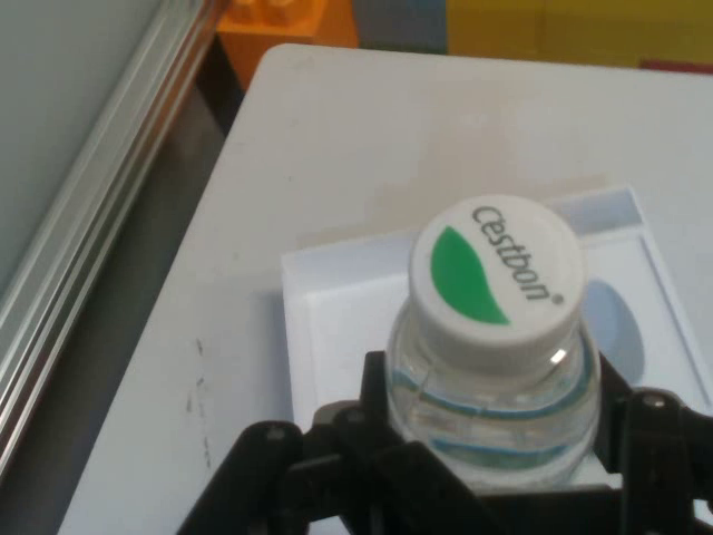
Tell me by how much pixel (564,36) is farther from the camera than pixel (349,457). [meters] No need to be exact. 0.88 m
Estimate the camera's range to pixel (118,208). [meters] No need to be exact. 0.84 m
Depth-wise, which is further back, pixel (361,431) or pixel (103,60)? pixel (103,60)
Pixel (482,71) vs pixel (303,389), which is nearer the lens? pixel (303,389)
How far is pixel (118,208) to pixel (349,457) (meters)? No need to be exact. 0.78 m
